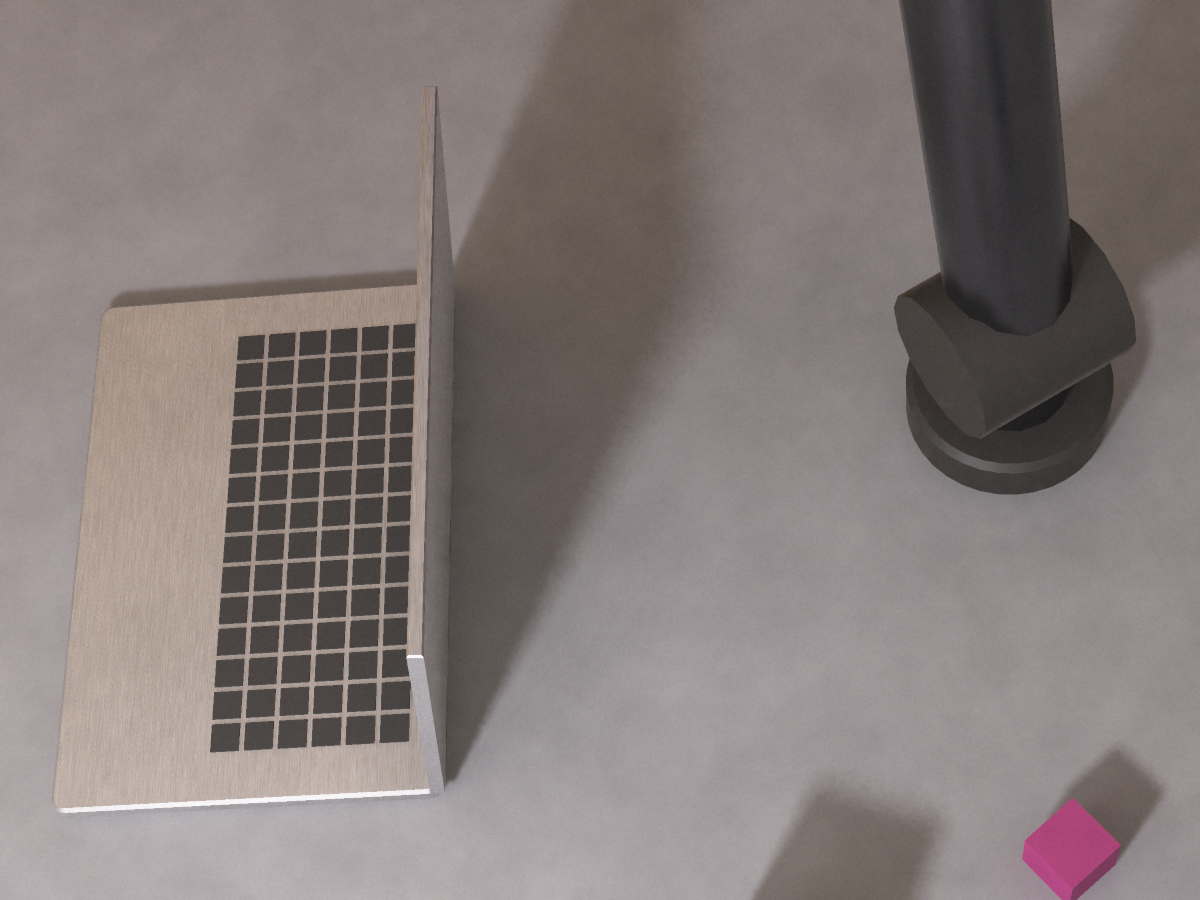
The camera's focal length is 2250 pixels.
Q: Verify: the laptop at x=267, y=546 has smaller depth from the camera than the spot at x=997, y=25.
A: No.
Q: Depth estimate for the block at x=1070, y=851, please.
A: 1.13 m.
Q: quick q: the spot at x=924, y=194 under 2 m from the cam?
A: Yes.
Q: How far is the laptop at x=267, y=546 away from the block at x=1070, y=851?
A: 0.48 m.
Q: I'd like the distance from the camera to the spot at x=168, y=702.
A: 1.26 m.
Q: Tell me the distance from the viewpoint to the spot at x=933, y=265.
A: 1.33 m.
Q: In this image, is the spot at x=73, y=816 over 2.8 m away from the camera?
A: No.
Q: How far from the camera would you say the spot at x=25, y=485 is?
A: 1.34 m.
